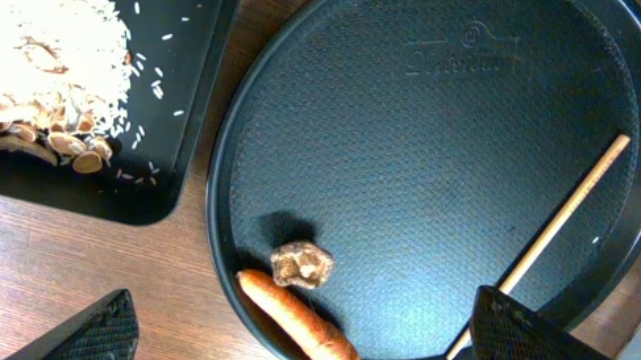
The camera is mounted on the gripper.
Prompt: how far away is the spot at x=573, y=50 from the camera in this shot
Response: 312 mm.

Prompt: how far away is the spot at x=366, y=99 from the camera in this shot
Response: 296 mm.

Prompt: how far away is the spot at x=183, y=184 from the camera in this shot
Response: 273 mm.

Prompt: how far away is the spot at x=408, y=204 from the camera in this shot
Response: 335 mm.

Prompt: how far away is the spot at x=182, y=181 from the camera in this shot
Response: 276 mm.

